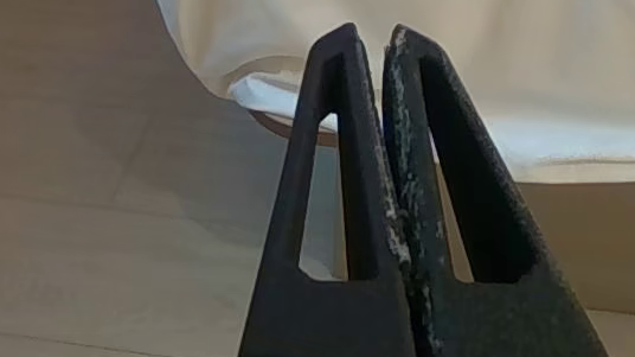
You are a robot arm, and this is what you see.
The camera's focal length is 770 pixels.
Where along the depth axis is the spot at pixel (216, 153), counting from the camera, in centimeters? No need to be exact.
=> 109 centimeters from the camera.
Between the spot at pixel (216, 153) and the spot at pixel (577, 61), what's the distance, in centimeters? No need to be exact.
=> approx 61 centimeters
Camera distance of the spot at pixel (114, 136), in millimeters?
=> About 1114 millimeters.
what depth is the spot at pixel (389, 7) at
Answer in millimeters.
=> 601 millimeters or so.
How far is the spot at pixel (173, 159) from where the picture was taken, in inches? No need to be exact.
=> Approximately 43 inches.
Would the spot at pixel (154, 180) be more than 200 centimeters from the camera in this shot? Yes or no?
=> no
